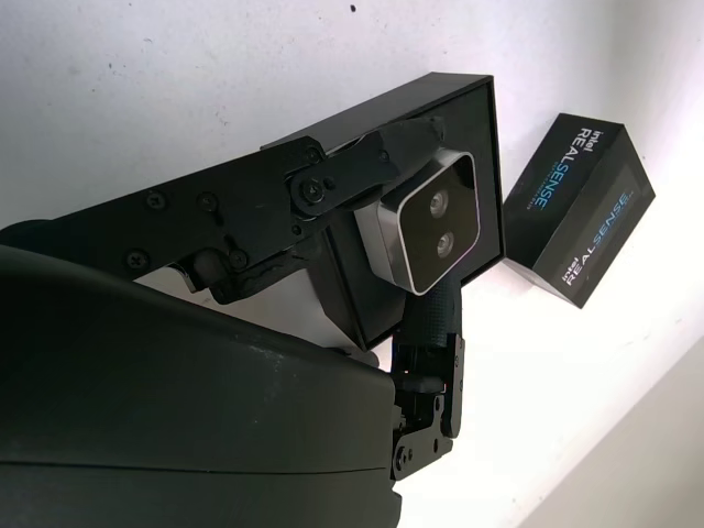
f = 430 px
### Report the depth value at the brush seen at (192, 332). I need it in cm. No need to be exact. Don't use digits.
not in this picture

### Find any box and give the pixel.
(462, 110)

